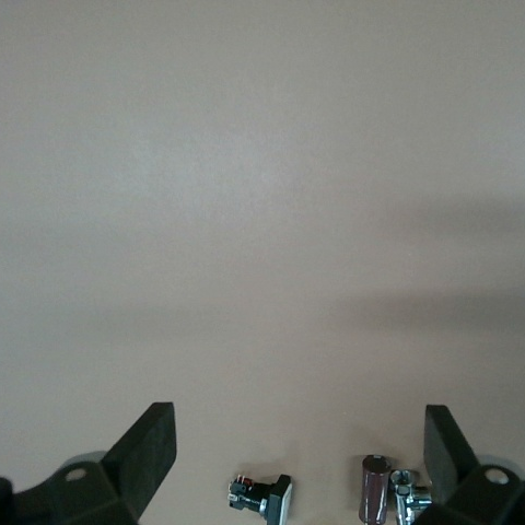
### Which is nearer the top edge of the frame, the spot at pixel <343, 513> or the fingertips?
the fingertips

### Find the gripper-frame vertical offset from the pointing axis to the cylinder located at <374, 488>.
17.5 cm down

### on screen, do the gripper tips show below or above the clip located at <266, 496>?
above

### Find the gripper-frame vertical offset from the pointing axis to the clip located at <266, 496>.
19.6 cm down

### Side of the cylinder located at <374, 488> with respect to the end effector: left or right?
right

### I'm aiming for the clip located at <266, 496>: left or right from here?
left

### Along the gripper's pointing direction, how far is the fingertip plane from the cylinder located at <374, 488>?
roughly 23.3 cm

